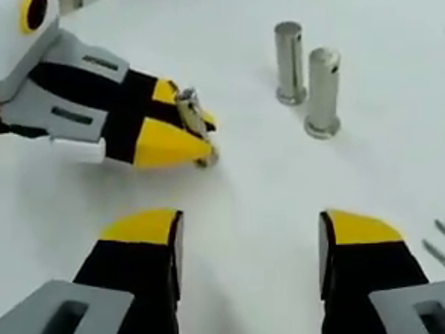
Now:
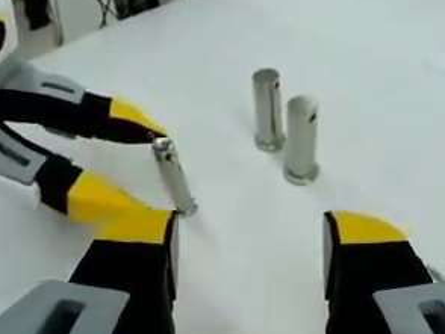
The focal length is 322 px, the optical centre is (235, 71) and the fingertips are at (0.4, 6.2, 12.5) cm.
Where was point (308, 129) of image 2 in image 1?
[330, 83]
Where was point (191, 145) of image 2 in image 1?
[212, 99]
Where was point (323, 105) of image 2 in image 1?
[344, 60]
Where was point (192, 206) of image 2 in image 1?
[214, 156]
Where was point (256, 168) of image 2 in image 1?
[278, 122]
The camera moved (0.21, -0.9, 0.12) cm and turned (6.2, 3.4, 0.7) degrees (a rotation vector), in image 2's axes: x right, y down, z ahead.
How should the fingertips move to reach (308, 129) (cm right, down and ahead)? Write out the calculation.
Same point in image 1: (330, 83)
Lens distortion: too large to triangulate
Depth ≈ 19.3 cm
Right of the camera ≈ 4.5 cm
Down from the camera ≈ 3.6 cm
Offset = (right, down, depth) - fingertips = (4.5, 3.6, 19.3) - (0.4, 6.2, 12.5) = (4.1, -2.6, 6.8) cm
Between the fingers? no
